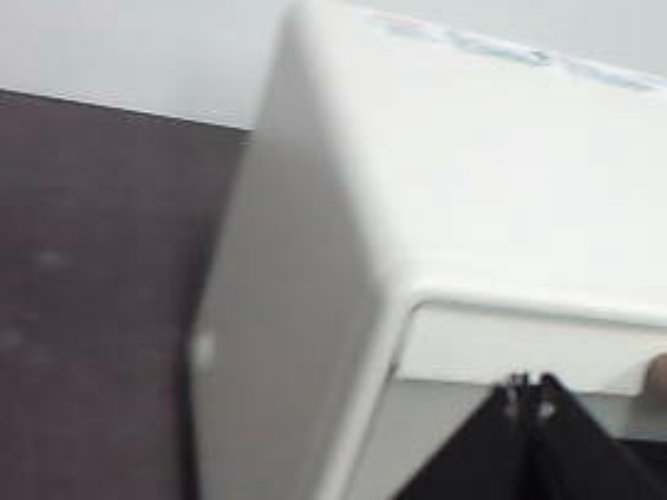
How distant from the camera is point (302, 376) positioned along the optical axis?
344 mm

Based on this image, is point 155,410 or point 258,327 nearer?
point 258,327

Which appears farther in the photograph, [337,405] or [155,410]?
[155,410]

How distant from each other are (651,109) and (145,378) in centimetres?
27.0

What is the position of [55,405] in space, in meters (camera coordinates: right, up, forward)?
(-0.120, -0.068, 0.525)

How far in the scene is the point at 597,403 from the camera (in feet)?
1.013

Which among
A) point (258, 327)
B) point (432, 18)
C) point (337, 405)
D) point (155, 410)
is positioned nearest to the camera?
point (337, 405)

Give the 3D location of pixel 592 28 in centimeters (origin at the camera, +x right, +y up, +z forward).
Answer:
(19.5, 17.0, 82.6)

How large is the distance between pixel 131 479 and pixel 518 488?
409mm

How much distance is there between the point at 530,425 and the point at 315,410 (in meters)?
0.217

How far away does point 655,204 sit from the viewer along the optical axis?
1.177ft

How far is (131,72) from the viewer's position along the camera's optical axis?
78.6cm

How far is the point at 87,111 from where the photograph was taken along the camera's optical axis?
779 mm

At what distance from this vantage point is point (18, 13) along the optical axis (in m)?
0.751

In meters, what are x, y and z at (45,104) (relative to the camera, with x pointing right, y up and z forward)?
(-0.186, 0.097, 0.775)

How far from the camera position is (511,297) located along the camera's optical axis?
28.6cm

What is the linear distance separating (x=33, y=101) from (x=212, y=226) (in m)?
0.169

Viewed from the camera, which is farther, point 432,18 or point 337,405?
point 432,18

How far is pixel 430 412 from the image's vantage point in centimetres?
30.1

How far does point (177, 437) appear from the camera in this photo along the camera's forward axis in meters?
0.524

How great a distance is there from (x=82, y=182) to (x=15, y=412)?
213 mm

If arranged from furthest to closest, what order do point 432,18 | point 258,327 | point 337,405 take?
point 432,18
point 258,327
point 337,405

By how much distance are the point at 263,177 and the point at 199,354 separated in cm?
10.2
